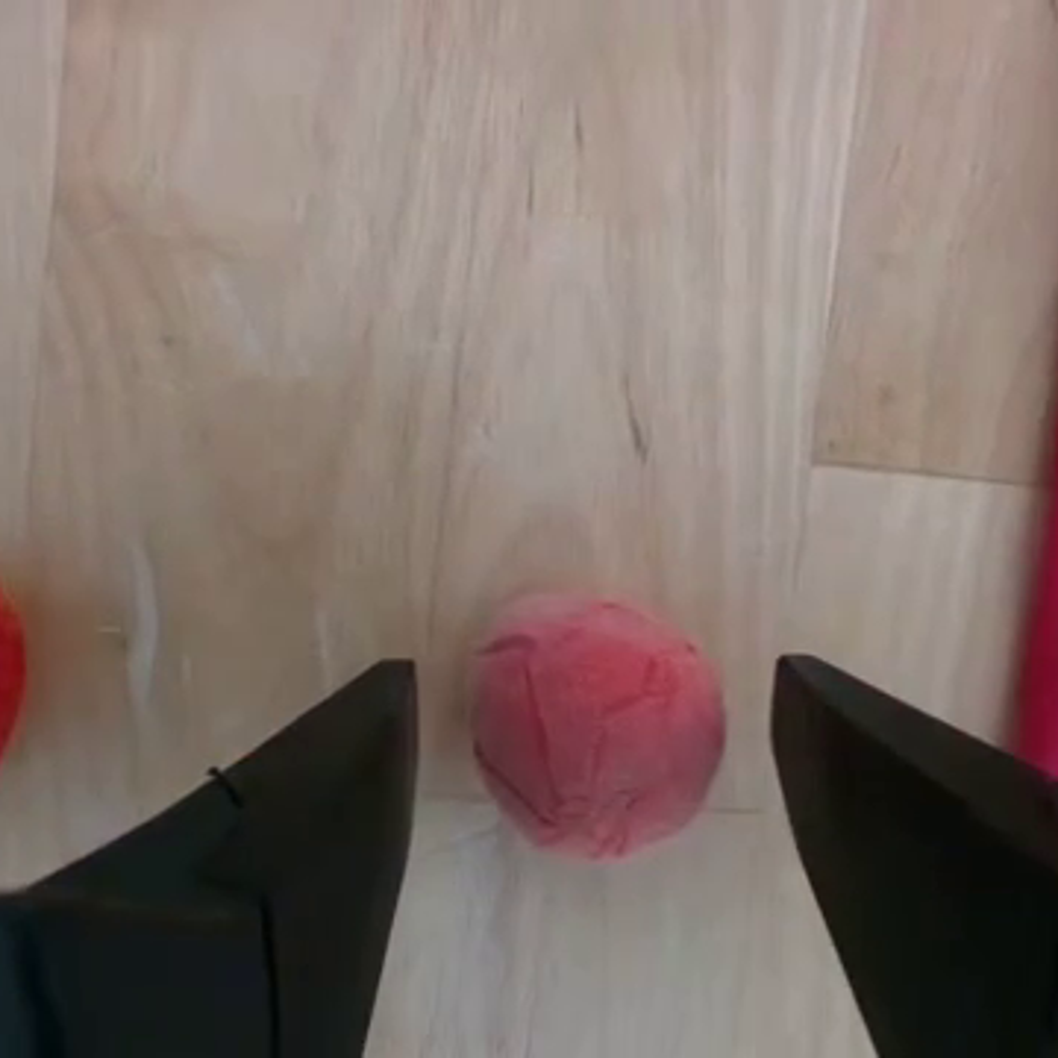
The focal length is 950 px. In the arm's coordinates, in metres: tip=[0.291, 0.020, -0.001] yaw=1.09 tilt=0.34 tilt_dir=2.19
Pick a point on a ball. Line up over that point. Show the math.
Ball: pixel (598, 709)
Going straight down, the gripper lands at: (592, 697)
Offset right in the picture ≈ -0.001 m
Offset up in the picture ≈ 0.000 m
Picture right, in the arm's axes = (cos(yaw), sin(yaw)) = (cos(1.09), sin(1.09)) = (0.462, 0.887)
Picture up, in the arm's axes = (-sin(yaw), cos(yaw)) = (-0.887, 0.462)
Move = offset right × picture right + offset up × picture up = -0.001 × (0.462, 0.887) + 0.000 × (-0.887, 0.462) = (0.000, -0.001) m
New position = tip + move = (0.291, 0.020) + (0.000, -0.001) = (0.291, 0.019) m
Length of the move = √(0.000² + (-0.001)²) = 0.001 m
Lined up before moving (within 0.02 m)? 0.001 < 0.02, so yes
